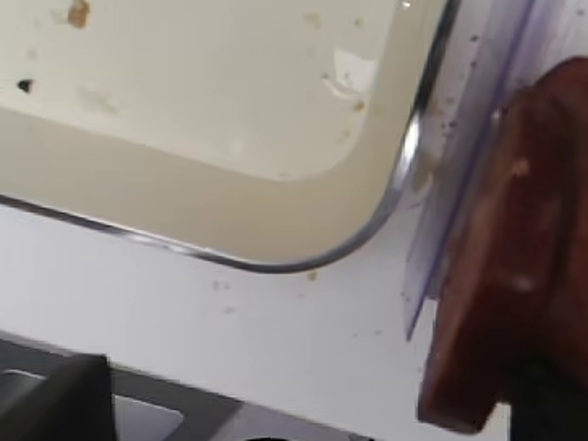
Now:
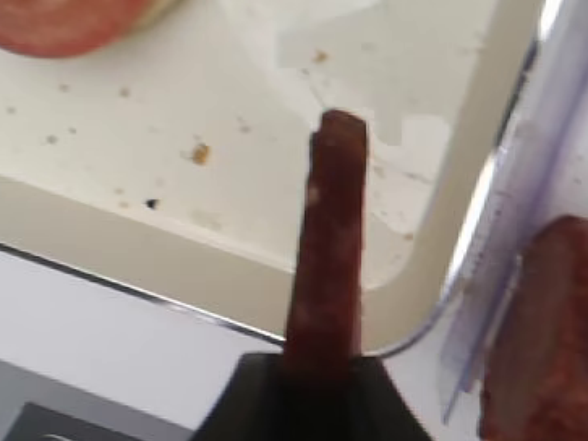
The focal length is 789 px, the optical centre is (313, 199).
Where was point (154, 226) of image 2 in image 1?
[32, 114]
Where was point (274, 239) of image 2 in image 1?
[190, 122]
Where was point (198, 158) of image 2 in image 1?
[76, 18]
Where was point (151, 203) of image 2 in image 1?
[24, 84]
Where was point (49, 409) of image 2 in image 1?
[12, 343]
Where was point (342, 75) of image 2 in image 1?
out of view
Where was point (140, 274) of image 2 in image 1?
[13, 177]
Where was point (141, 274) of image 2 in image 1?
[15, 177]
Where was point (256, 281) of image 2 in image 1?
[170, 178]
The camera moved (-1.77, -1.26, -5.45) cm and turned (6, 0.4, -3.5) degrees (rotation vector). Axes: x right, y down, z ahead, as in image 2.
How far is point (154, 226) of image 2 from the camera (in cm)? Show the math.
In image 1: (32, 114)
Lens distortion: small
With the camera's turn undone = (32, 114) rotated by (-6, -0.4, 3.5) degrees = (31, 180)
Disparity in x = 31 - 154 = -123 px
Pixels from centre = 31 - 313 = -282 px
Depth = (focal length × move right - pixels from centre × move ahead) / disparity = (789 × (-1.77) - (-282) × (-5.45)) / (-123) = (-1396.53 - 1536.9) / (-123) = -2933.43 / (-123) = 23.8 cm
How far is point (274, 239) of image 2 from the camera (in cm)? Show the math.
In image 1: (190, 122)
Lens distortion: small
With the camera's turn undone = (190, 122) rotated by (-6, -0.4, 3.5) degrees = (187, 197)
Disparity in x = 187 - 274 = -87 px
Pixels from centre = 187 - 313 = -126 px
Depth = (focal length × move right - pixels from centre × move ahead) / disparity = (789 × (-1.77) - (-126) × (-5.45)) / (-87) = (-1396.53 - 686.7) / (-87) = -2083.23 / (-87) = 23.9 cm
